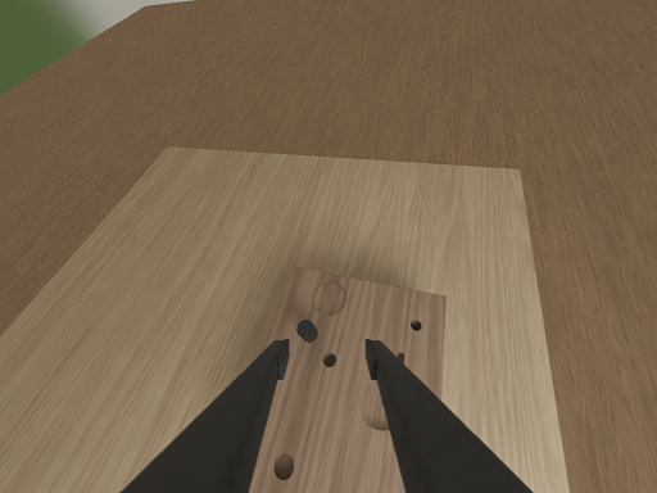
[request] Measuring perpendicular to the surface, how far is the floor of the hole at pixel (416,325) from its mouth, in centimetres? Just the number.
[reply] 1.4
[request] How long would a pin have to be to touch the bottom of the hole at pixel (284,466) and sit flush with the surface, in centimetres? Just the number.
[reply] 1.0
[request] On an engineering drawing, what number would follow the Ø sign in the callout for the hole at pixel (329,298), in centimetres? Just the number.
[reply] 3.6
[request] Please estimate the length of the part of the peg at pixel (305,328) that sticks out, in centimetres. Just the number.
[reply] 2.0
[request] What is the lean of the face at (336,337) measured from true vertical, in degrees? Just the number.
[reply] 90
